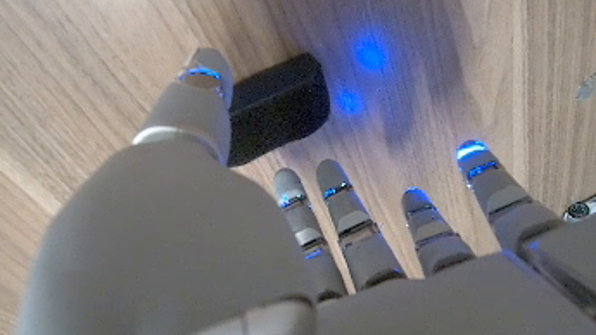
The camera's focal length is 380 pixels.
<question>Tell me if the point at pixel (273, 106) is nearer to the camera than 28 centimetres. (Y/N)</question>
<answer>Y</answer>
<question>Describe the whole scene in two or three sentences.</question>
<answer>A grey robotic hand with blue glowing lights on its fingers reaches over a wood-grain surface. A dark, block-shaped object with a rough-looking texture lies near the thumb. Blue light shows on the surface, and parts of other objects are visible at the right edge.</answer>
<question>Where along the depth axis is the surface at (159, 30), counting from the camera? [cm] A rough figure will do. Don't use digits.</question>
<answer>eighteen centimetres</answer>
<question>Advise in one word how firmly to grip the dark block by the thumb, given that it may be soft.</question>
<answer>Gently</answer>
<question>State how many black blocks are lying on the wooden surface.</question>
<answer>One black block</answer>
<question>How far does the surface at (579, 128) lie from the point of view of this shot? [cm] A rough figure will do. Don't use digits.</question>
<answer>twenty-eight centimetres</answer>
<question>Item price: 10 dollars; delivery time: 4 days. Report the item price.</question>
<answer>10 dollars</answer>
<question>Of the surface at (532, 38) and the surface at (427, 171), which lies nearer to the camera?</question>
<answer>the surface at (532, 38)</answer>
